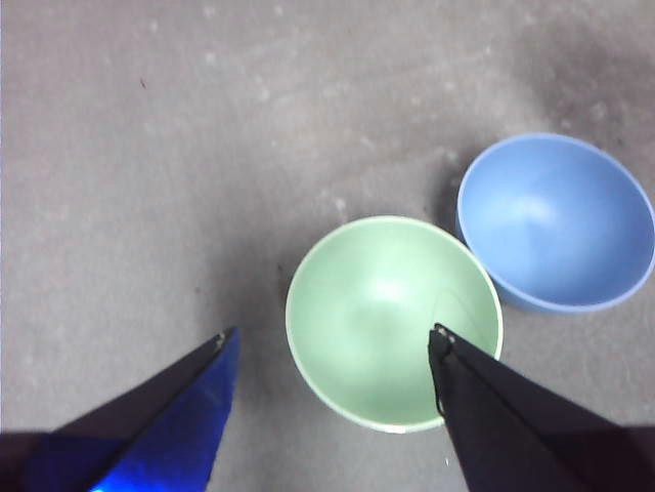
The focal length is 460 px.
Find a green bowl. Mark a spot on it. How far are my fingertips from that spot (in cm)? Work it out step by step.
Where the fingertips would meet: pixel (335, 340), depth ~ 13.3 cm
Green bowl: pixel (394, 320), depth ~ 39.2 cm
Ahead = object depth - fingertip depth = 39.2 - 13.3 = 25.9 cm
Right of the fingertips ~ 5.0 cm
Down from the fingertips ~ 3.5 cm
Straight-line distance = sqrt(ahead**2 + right**2 + down**2) = sqrt(25.9**2 + 5.0**2 + 3.5**2) = 26.6 cm
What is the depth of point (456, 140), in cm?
48.5
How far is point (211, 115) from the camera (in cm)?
50.2
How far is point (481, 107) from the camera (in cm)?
50.4
